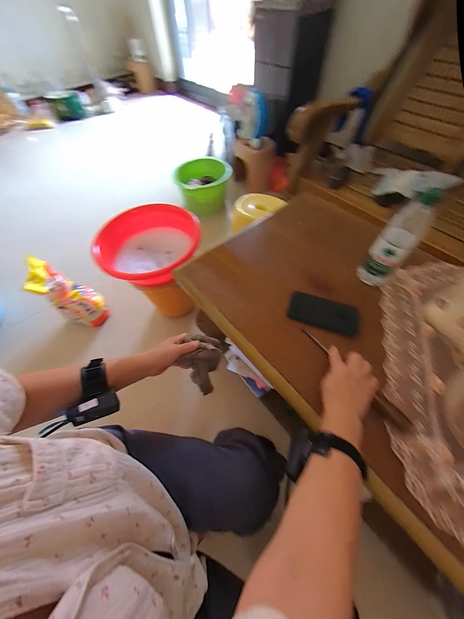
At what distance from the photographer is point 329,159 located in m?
1.344

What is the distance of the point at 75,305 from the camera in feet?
3.199

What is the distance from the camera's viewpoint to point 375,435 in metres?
0.394

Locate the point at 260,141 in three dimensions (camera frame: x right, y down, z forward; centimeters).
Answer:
(19.1, -112.4, 146.0)

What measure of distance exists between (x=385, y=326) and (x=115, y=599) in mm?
583

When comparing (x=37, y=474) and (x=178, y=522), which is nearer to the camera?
(x=37, y=474)

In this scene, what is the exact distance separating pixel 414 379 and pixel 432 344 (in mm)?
88

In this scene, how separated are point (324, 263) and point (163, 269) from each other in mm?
475

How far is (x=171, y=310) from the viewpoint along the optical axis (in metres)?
1.114

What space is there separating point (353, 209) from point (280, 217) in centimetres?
60.3

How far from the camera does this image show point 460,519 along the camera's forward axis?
0.324 meters

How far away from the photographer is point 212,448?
1.397 feet

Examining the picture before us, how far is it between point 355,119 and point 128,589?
1.964 metres

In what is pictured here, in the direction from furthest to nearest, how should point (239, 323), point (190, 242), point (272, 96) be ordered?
point (272, 96)
point (190, 242)
point (239, 323)

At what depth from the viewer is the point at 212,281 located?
58.7cm

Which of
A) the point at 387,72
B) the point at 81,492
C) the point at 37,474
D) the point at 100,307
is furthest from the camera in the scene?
the point at 387,72

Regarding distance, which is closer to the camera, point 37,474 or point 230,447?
point 37,474

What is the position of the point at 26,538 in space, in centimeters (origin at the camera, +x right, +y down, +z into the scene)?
(-15.0, 16.7, 15.9)

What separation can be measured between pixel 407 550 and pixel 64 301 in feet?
4.828

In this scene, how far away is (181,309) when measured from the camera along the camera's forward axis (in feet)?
3.641

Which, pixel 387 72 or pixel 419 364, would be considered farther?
pixel 387 72

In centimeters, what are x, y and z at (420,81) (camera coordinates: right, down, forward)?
(95.1, -114.9, 110.1)

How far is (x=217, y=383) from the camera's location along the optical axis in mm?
1024
